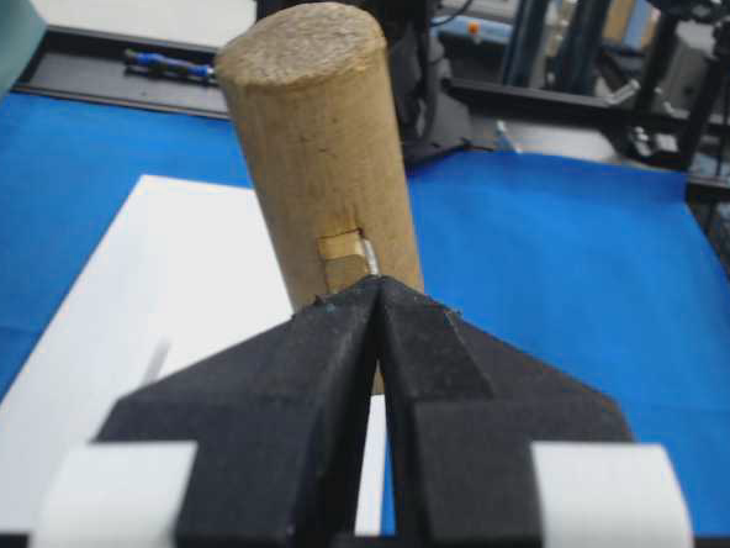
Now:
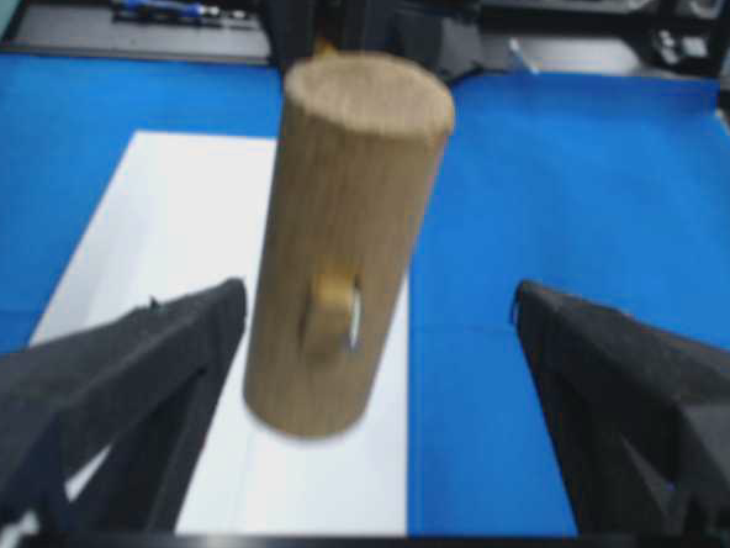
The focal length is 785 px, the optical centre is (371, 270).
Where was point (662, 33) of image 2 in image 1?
[638, 129]
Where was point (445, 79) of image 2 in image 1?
[436, 151]
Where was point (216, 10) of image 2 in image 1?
hidden
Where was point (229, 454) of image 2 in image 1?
hidden
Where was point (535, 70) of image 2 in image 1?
[519, 150]
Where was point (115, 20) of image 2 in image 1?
[127, 73]
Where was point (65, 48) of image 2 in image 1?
[79, 94]
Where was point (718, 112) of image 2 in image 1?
[685, 206]
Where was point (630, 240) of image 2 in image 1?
[599, 310]
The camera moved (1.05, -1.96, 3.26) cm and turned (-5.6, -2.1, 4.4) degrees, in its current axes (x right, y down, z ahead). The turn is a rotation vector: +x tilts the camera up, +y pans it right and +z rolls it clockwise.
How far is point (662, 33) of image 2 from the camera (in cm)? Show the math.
In image 1: (638, 129)
Lens distortion: small
Without the rotation = (638, 129) rotated by (5.6, 2.1, -4.4) degrees = (662, 24)
Disparity in y = 24 - 33 = -9 px, too small to triangulate
Estimated depth ≈ 83.5 cm
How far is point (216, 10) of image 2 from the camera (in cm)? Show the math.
In image 1: hidden, so can't triangulate
Estimated depth ≈ 82.6 cm
